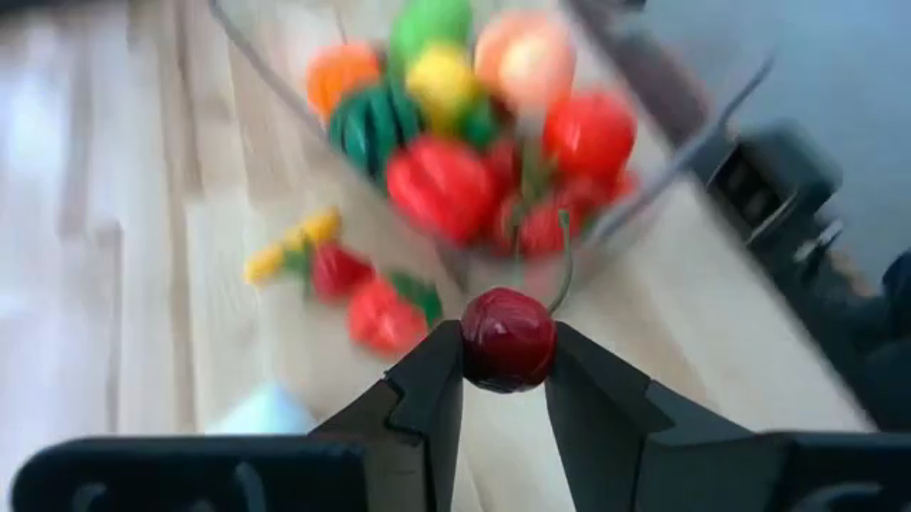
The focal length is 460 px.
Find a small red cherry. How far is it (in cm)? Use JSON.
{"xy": [507, 322], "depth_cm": 9.4}
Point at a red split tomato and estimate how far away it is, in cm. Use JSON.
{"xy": [590, 123], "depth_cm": 25.7}
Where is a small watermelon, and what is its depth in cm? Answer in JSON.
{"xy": [375, 121], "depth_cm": 25.3}
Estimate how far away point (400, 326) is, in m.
0.222
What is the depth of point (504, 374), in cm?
9.5
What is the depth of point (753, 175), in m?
0.240
